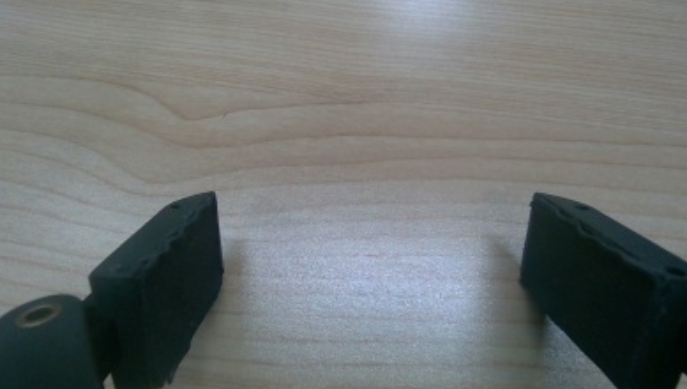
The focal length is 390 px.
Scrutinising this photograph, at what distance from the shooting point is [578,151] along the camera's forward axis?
125mm

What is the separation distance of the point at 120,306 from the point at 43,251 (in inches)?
2.67

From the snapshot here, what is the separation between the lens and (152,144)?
124 mm

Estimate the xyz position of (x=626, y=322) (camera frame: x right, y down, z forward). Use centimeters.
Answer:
(4.7, 2.1, 6.4)

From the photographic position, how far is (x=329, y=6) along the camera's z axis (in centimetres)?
15.6

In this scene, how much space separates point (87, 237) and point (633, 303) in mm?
128

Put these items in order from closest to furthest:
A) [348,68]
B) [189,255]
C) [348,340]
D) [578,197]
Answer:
1. [189,255]
2. [348,340]
3. [578,197]
4. [348,68]

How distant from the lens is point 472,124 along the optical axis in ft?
0.42

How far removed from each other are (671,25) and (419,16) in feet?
0.33

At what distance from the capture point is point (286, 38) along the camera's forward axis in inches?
5.80

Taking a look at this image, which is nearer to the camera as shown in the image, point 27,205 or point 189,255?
point 189,255

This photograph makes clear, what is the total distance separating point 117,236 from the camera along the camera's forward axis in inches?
4.28

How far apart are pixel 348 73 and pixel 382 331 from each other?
0.09 meters

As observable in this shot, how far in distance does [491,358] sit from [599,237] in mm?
43

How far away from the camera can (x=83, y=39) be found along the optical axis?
0.480 feet

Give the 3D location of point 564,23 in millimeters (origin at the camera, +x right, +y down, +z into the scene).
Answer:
(88, -68, 153)

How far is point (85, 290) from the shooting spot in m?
0.10

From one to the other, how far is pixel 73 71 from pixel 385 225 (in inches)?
4.99

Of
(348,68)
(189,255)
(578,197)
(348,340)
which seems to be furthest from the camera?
(348,68)

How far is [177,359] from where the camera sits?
70 mm

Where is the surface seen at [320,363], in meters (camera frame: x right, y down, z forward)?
(-0.006, 0.041, 0.094)

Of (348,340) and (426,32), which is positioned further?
(426,32)
